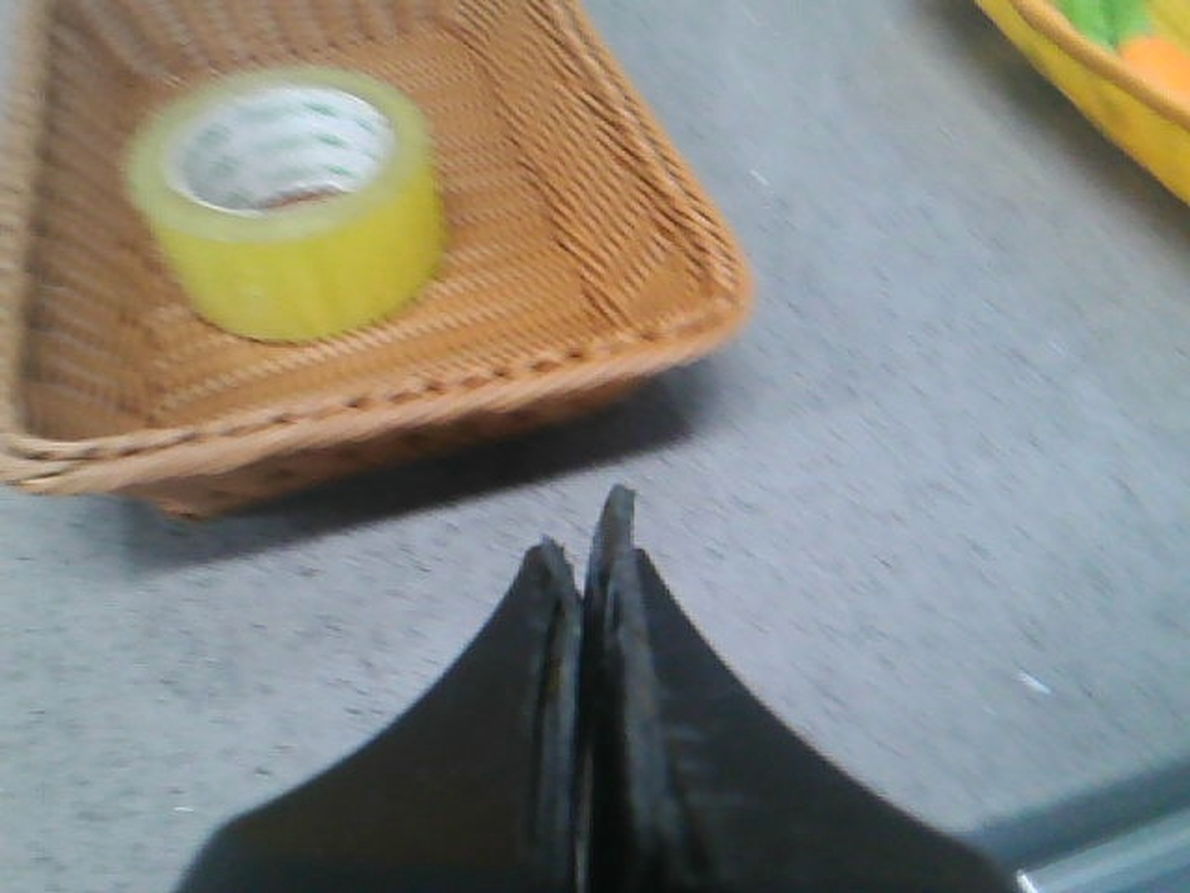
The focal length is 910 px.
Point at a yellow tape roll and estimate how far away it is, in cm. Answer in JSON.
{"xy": [283, 185], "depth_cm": 40.1}
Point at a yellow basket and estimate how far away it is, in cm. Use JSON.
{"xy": [1142, 119], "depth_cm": 39.9}
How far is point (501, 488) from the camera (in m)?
0.33
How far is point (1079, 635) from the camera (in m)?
0.29
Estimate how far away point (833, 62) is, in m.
0.52
